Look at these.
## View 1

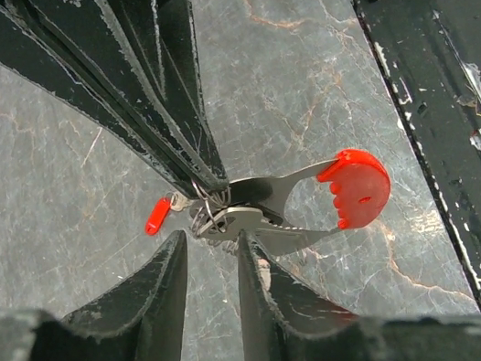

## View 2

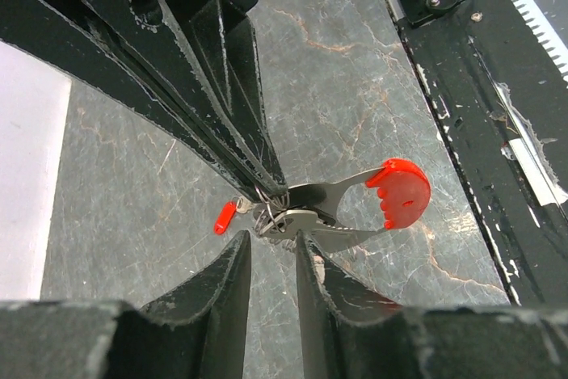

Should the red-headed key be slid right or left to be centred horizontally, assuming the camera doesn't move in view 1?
left
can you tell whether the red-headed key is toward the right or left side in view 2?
right
